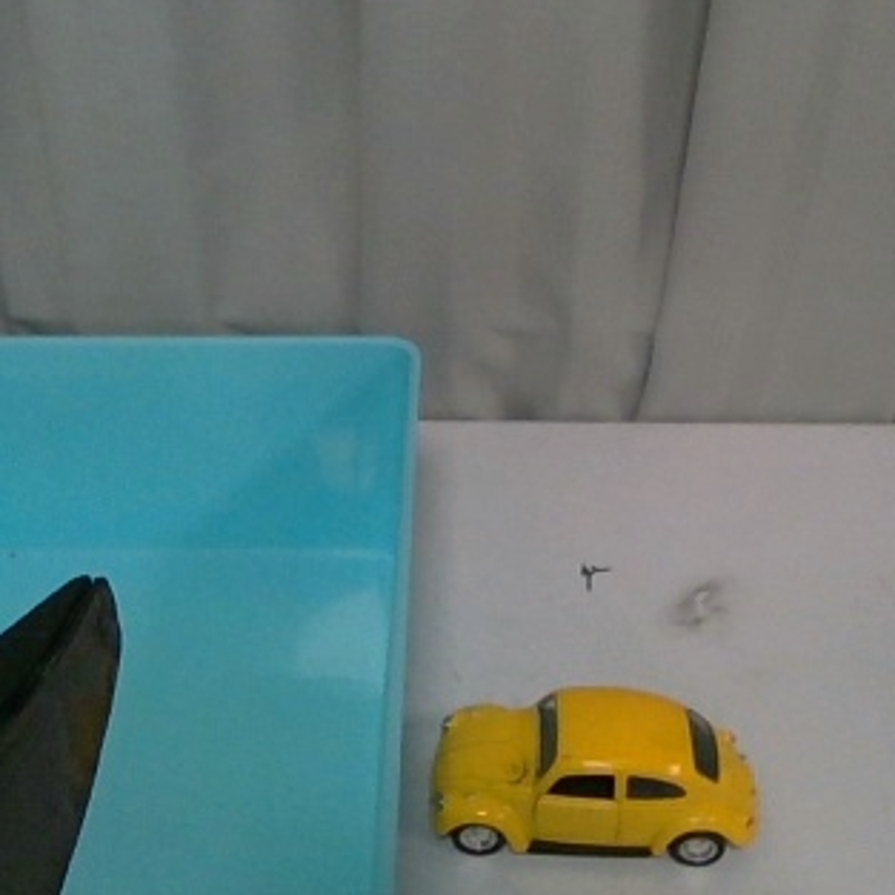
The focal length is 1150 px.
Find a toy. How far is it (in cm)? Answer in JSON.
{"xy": [601, 770], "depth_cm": 35.1}
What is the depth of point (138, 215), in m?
0.49
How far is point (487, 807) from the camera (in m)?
0.36
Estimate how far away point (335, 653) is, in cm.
43.8
